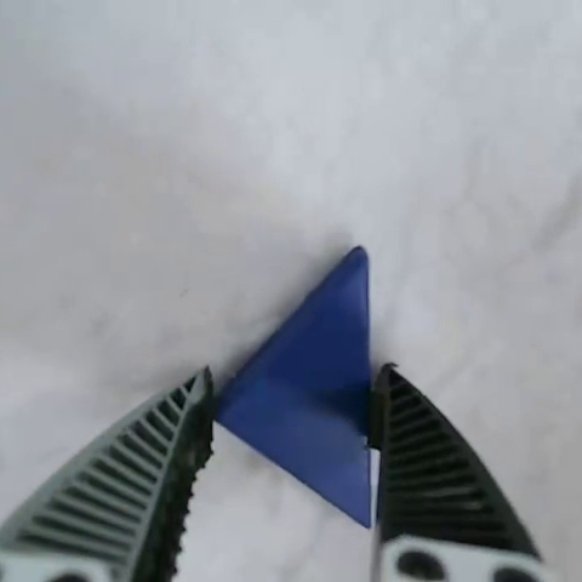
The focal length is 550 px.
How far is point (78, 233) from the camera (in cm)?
10.5
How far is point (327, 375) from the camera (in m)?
0.113
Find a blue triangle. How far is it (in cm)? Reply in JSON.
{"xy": [296, 403], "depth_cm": 11.4}
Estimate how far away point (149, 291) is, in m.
0.110
